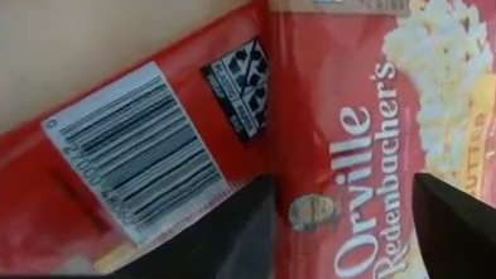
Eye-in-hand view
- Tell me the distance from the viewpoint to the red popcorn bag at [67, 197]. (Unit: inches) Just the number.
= 3.5
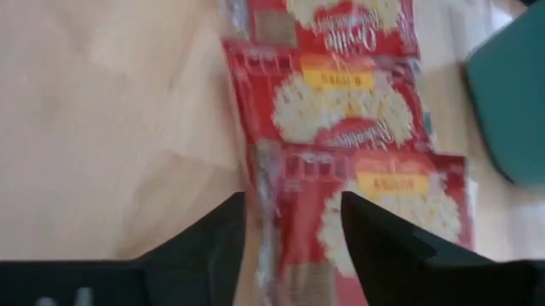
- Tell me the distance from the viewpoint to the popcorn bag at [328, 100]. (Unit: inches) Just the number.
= 6.9
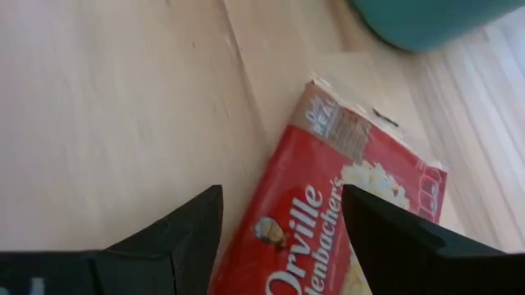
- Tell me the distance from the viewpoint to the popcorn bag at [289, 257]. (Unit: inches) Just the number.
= 4.2
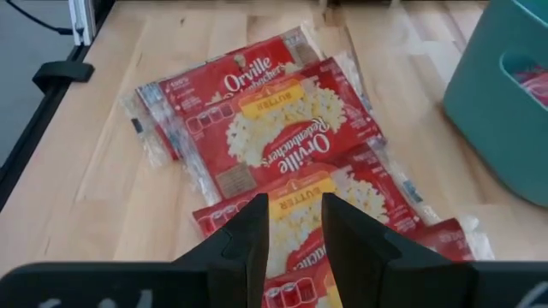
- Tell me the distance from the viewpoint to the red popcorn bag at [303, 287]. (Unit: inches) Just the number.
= 6.8
